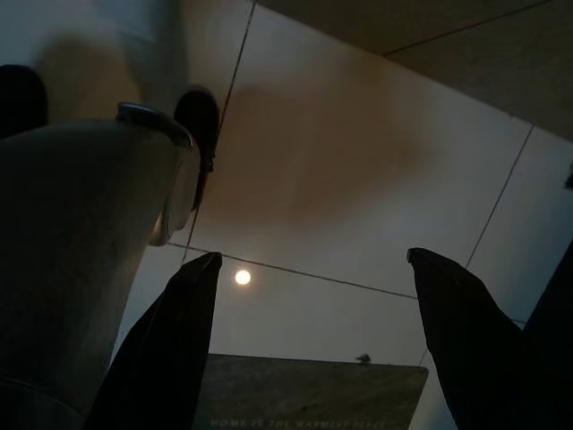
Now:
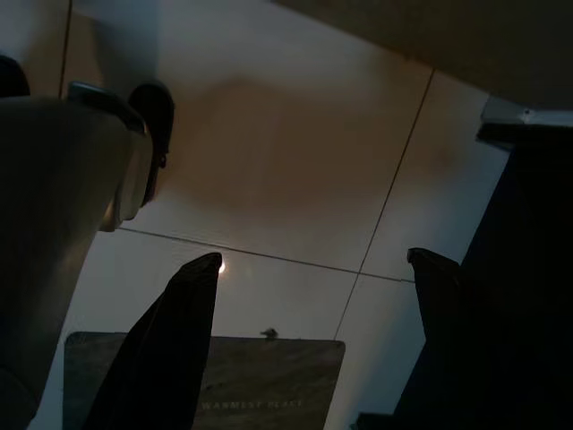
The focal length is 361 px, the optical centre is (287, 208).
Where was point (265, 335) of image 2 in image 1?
[360, 360]
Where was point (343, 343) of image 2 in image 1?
[426, 369]
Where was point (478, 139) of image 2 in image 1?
[566, 186]
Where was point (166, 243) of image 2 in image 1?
[286, 275]
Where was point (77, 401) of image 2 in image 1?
hidden
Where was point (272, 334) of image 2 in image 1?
[366, 359]
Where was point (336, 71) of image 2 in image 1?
[450, 126]
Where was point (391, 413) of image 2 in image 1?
out of view
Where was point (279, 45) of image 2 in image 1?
[406, 104]
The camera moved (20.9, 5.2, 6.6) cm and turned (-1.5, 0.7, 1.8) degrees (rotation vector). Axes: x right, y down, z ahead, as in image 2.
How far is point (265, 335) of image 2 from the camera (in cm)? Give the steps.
Same point in image 1: (360, 360)
Lens distortion: small
Without the rotation = (360, 360) rotated by (1.5, -0.7, -1.8) degrees = (359, 346)
Disparity in x = 359 - 265 = 94 px
Pixels from centre = 359 - 287 = 72 px
Depth = (focal length × move right - pixels from centre × move ahead) / disparity = (361 × 20.9 - 72 × 6.6) / 94 = (7544.9 - 475.2) / 94 = 7069.7 / 94 = 75.2 cm
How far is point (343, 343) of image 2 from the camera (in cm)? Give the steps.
Same point in image 1: (426, 369)
Lens distortion: small
Without the rotation = (426, 369) rotated by (1.5, -0.7, -1.8) degrees = (424, 353)
Disparity in x = 424 - 343 = 81 px
Pixels from centre = 424 - 287 = 137 px
Depth = (focal length × move right - pixels from centre × move ahead) / disparity = (361 × 20.9 - 137 × 6.6) / 81 = (7544.9 - 904.2) / 81 = 6640.7 / 81 = 82.0 cm
